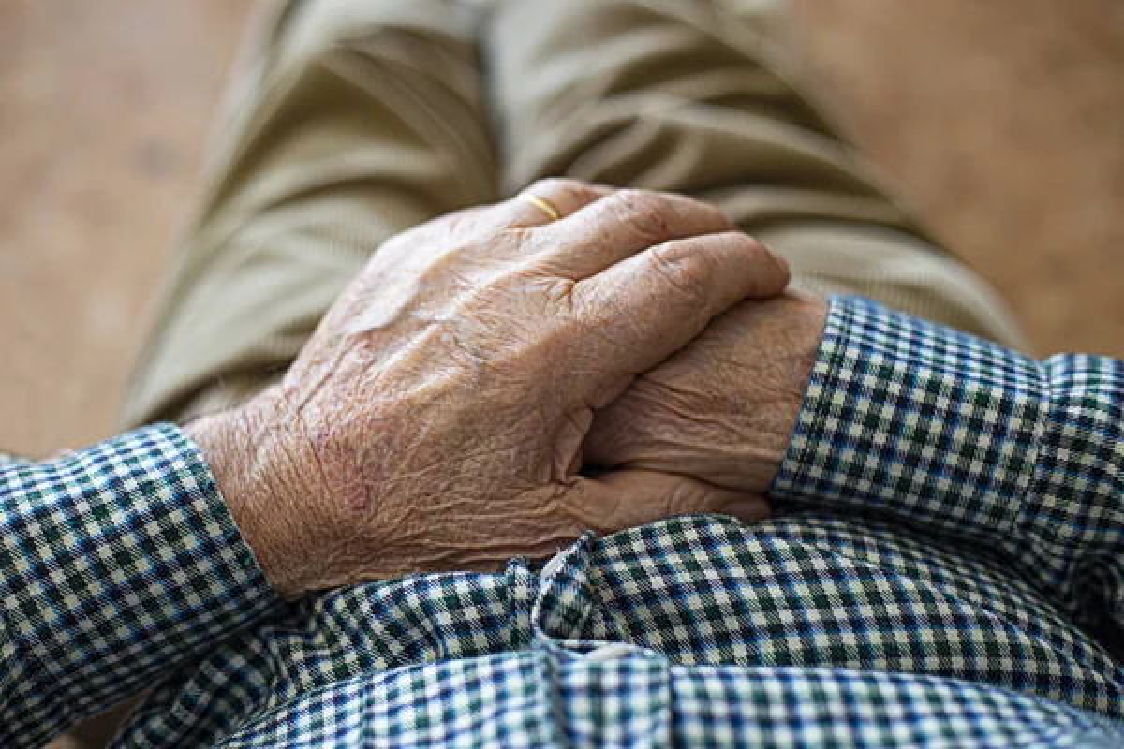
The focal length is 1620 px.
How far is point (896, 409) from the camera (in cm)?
42.8
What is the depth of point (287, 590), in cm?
43.0
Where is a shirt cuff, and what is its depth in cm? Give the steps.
Position in the image: (916, 424)
Endpoints: (806, 396), (1036, 455)
Apparent size = √((1036 − 806)² + (455 − 396)²) = 237 px
True size ≈ 6.3 cm
Depth = focal length × true size / apparent size = 1620 × 6.3 / 237 = 43.1 cm
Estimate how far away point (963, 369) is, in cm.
43.3
